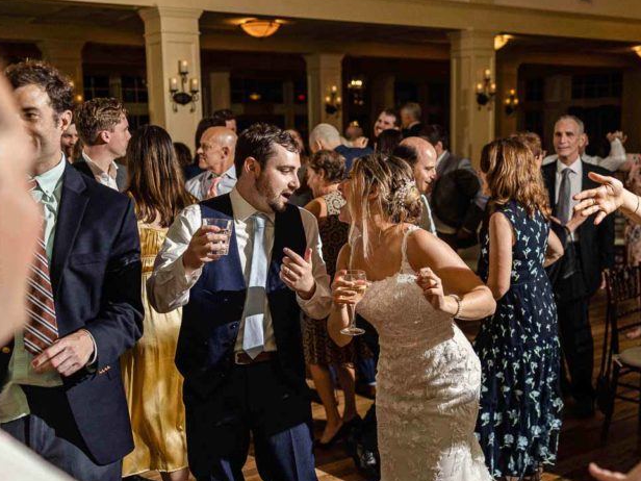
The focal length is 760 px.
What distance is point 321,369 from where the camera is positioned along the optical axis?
444 cm

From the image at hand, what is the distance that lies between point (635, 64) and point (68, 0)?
13927 millimetres

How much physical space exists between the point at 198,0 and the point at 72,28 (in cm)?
288

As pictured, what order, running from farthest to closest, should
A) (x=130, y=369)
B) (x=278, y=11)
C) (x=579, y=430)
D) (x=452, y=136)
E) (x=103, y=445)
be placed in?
(x=452, y=136)
(x=278, y=11)
(x=579, y=430)
(x=130, y=369)
(x=103, y=445)

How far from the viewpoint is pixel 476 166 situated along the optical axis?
11859mm

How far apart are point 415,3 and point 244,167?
868 centimetres

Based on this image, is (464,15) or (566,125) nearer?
(566,125)

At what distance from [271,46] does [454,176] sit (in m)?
8.32

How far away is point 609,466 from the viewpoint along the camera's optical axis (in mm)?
3933

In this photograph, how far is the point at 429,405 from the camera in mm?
2598

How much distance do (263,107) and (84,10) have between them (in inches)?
206

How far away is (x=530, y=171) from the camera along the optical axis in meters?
3.54

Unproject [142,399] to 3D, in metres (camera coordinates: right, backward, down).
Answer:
(-0.84, -3.52, 0.75)

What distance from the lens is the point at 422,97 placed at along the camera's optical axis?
16.9 m

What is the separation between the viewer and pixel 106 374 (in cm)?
207

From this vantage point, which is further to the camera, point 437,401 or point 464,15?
point 464,15

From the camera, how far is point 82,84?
11.6 meters

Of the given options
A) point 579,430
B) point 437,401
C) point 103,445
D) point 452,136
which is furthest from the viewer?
point 452,136

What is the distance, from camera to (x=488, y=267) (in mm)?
3533

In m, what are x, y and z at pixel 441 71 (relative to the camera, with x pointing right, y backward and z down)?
(2.59, -16.42, -3.61)

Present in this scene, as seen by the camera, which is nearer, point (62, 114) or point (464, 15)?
point (62, 114)

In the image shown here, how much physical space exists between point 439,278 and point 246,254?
27.0 inches

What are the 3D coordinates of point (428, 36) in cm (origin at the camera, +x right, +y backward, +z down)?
(178, -1272, -335)
